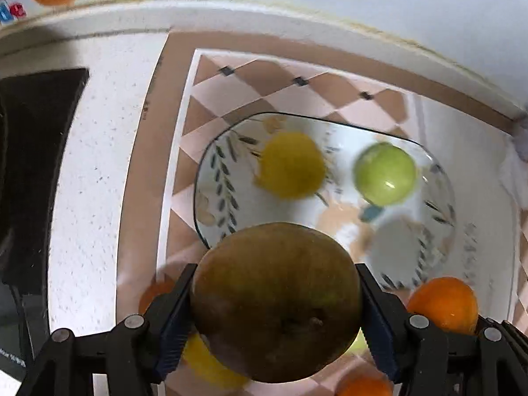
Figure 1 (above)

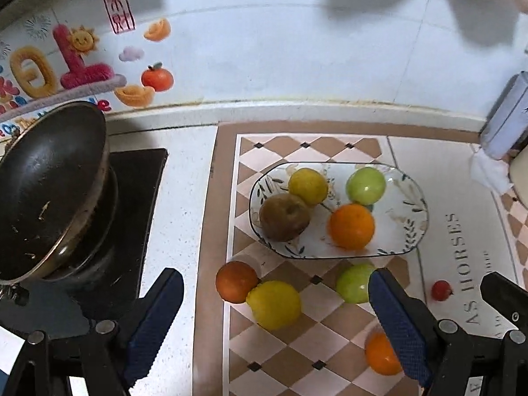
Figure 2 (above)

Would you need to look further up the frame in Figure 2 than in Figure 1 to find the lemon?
No
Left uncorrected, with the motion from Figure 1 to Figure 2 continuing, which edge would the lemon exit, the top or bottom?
Bottom
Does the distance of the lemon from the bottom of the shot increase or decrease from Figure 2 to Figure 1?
Increase
